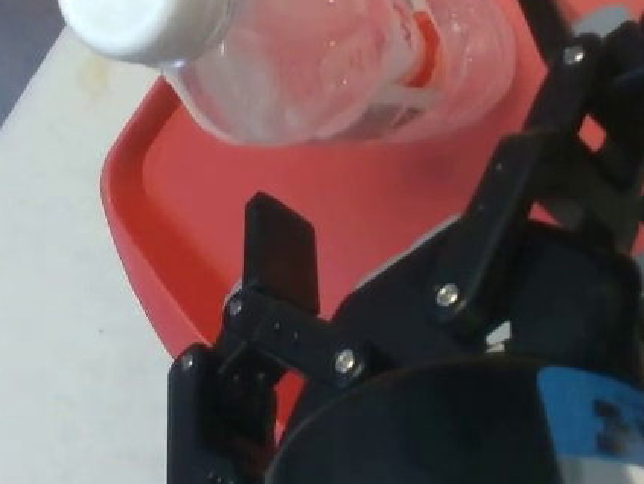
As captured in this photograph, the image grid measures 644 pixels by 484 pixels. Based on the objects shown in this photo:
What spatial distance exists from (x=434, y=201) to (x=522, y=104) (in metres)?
0.055

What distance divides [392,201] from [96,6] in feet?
0.783

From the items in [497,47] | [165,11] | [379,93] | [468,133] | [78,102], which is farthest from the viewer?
[78,102]

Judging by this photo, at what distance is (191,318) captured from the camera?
0.435 metres

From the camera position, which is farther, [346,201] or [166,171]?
[166,171]

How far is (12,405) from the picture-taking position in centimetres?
52.6

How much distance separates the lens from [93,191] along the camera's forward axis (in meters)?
0.486

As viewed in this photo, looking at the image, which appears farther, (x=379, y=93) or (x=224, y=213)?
(x=224, y=213)

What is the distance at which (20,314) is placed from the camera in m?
0.517

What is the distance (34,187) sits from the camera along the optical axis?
503 mm

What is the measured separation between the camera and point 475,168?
39.5cm

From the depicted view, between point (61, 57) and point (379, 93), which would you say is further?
point (61, 57)

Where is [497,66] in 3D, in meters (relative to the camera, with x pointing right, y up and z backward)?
(0.067, 0.067, -0.356)

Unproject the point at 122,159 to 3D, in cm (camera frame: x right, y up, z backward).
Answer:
(-9.9, 4.1, -45.9)

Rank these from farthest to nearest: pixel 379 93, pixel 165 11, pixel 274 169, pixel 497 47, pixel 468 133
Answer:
pixel 274 169, pixel 468 133, pixel 497 47, pixel 379 93, pixel 165 11

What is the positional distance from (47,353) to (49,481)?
74 mm

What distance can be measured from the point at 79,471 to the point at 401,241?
232mm

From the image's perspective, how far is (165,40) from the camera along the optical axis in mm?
189

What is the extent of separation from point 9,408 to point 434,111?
1.118 feet

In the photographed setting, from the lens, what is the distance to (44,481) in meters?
0.522

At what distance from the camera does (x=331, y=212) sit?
16.77 inches

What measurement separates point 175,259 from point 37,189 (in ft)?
0.346

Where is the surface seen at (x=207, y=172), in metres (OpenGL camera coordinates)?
(-0.056, 0.034, -0.452)
